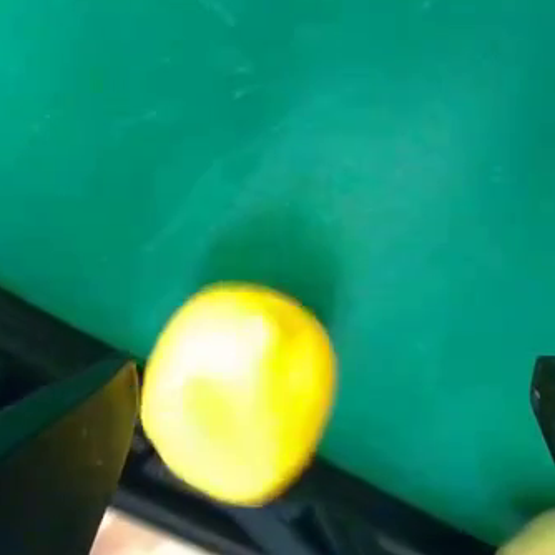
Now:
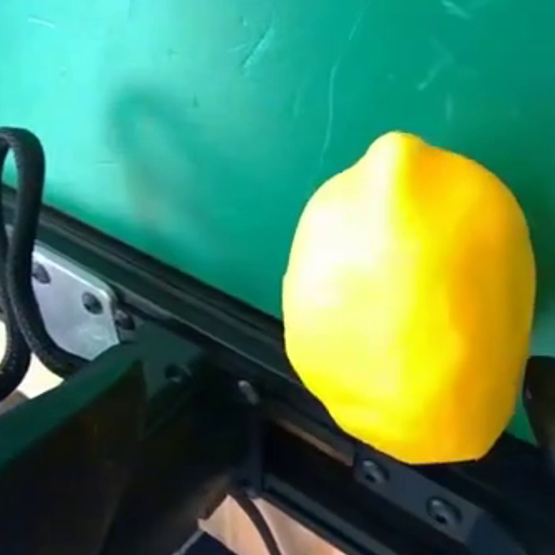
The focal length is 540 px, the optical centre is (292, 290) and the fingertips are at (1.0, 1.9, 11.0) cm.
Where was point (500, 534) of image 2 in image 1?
[269, 514]
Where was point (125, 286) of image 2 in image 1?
out of view
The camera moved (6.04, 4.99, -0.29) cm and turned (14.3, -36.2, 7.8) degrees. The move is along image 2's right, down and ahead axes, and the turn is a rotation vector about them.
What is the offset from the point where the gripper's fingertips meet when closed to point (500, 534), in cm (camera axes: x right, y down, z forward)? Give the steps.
In image 1: (269, 514)
Lens distortion: small
Corrected for the turn = (269, 514) rotated by (-14.3, 36.2, -7.8) degrees = (750, 757)
Disparity in x = 750 - 500 = 250 px
Pixels from centre = 750 - 292 = 458 px
Depth = (focal length * move right - pixels from centre * move ahead) / disparity = (540 * 6.04 - 458 * (-0.29)) / 250 = (3261.6 - (-132.82)) / 250 = 3394.42 / 250 = 13.6 cm
Right of the camera = (x - centre x) * depth / focal length = (500 - 292) * 13.6 / 540 = 5.2 cm
Down from the camera = (y - centre y) * depth / focal length = (534 - 290) * 13.6 / 540 = 6.1 cm
Offset = (right, down, depth) - fingertips = (5.2, 6.1, 13.6) - (1.0, 1.9, 11.0) = (4.2, 4.2, 2.6) cm
Between the fingers? no
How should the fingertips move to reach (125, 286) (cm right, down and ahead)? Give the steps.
In image 1: out of view, so can't triangulate
Depth by eye: about 19.1 cm
Right of the camera = (x - centre x) * depth / focal length = (125 - 292) * 19.1 / 540 = -5.9 cm
Down from the camera = (y - centre y) * depth / focal length = (286 - 290) * 19.1 / 540 = -0.1 cm
Offset = (right, down, depth) - fingertips = (-5.9, -0.1, 19.1) - (1.0, 1.9, 11.0) = (-6.9, -2.0, 8.1) cm
Between the fingers? no
